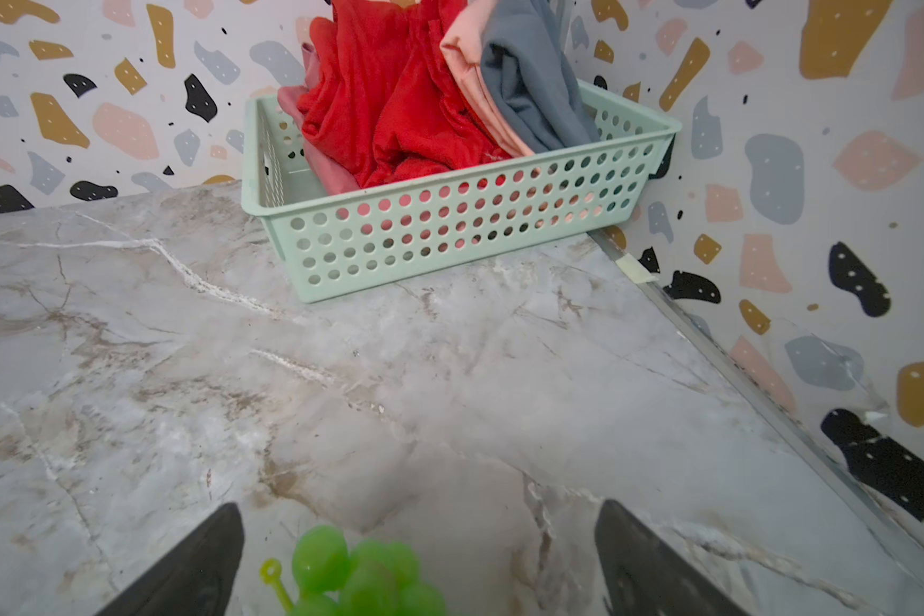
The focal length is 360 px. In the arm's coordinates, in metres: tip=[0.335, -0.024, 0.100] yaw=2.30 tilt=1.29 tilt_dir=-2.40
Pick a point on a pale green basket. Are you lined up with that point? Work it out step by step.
Pale green basket: at (358, 240)
Where the gripper would land, going straight down: (422, 577)
Offset right in the picture ≈ -0.042 m
Offset up in the picture ≈ 0.185 m
Picture right, in the arm's axes = (cos(yaw), sin(yaw)) = (cos(2.30), sin(2.30)) = (-0.666, 0.746)
Picture up, in the arm's axes = (-sin(yaw), cos(yaw)) = (-0.746, -0.666)
Move = offset right · picture right + offset up · picture up = -0.042 · (-0.666, 0.746) + 0.185 · (-0.746, -0.666) = (-0.110, -0.155) m
New position = tip + move = (0.335, -0.024) + (-0.110, -0.155) = (0.225, -0.179) m
Distance to move = √((-0.110)² + (-0.155)²) = 0.190 m
Lined up (within 0.02 m)? 0.190 ≥ 0.02, so no
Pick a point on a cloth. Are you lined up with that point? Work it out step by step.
Cloth: at (532, 87)
Where the gripper would land, going straight down: (422, 577)
Offset right in the picture ≈ 0.087 m
Offset up in the picture ≈ 0.264 m
Picture right, in the arm's axes = (cos(yaw), sin(yaw)) = (cos(2.30), sin(2.30)) = (-0.666, 0.746)
Picture up, in the arm's axes = (-sin(yaw), cos(yaw)) = (-0.746, -0.666)
Move = offset right · picture right + offset up · picture up = 0.087 · (-0.666, 0.746) + 0.264 · (-0.746, -0.666) = (-0.255, -0.111) m
New position = tip + move = (0.335, -0.024) + (-0.255, -0.111) = (0.080, -0.135) m
Distance to move = √((-0.255)² + (-0.111)²) = 0.278 m
Lined up (within 0.02 m)? 0.278 ≥ 0.02, so no
